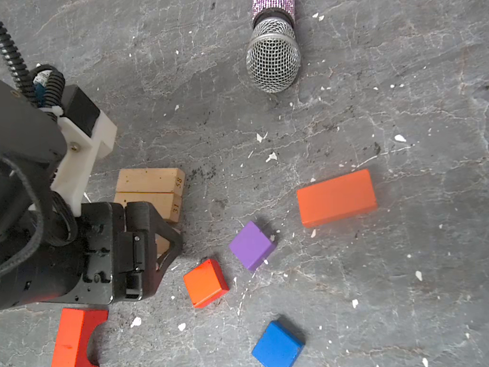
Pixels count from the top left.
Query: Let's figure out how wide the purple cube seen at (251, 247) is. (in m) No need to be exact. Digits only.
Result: 0.03
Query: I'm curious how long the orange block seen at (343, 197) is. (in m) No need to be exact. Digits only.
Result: 0.06
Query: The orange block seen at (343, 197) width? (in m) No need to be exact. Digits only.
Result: 0.03
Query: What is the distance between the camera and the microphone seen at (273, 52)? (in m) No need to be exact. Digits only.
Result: 0.27
